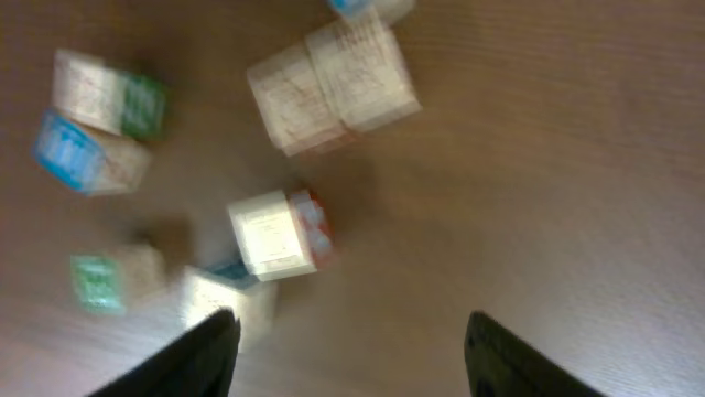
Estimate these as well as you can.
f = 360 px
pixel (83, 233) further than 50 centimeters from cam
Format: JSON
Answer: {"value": false}
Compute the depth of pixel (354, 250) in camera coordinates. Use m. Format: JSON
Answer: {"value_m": 0.182}
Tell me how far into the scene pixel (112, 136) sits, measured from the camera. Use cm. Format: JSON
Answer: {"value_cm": 19.4}
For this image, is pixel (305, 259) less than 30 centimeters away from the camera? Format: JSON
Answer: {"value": true}
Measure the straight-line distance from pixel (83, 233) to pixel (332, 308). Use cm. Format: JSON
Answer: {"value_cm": 17.1}
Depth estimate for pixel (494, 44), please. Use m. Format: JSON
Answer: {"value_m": 0.154}
